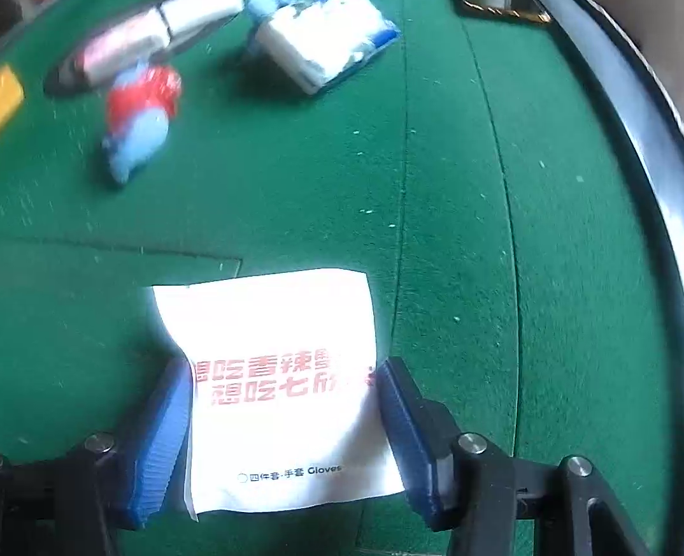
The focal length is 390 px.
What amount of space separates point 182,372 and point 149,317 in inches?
2.21

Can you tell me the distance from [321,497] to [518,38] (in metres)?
0.29

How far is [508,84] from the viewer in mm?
195

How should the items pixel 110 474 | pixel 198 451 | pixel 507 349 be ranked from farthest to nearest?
pixel 507 349 > pixel 198 451 > pixel 110 474

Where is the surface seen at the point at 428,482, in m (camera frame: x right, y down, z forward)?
(0.019, 0.041, 0.070)

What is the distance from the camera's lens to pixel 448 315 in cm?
13.5

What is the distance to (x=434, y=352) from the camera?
0.13 metres

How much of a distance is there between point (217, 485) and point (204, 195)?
130 millimetres

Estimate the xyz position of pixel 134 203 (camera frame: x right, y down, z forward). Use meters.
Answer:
(-0.106, -0.039, 0.179)

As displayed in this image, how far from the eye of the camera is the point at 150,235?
0.549ft

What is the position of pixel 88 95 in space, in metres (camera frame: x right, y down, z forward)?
(-0.208, -0.156, 0.253)

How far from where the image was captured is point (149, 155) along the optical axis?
0.19m

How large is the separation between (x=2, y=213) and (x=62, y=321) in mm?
133

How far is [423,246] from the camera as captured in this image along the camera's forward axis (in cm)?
15.0

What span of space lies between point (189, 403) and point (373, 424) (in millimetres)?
54

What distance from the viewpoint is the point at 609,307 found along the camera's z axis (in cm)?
12.8

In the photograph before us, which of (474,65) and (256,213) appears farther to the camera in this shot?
(474,65)

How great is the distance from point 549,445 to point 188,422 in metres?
0.11

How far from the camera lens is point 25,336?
0.484ft

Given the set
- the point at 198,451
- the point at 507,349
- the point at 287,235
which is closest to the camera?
the point at 198,451

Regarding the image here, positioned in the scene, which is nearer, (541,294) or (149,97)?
(541,294)

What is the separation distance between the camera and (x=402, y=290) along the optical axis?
0.466ft

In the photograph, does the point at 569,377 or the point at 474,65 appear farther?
the point at 474,65
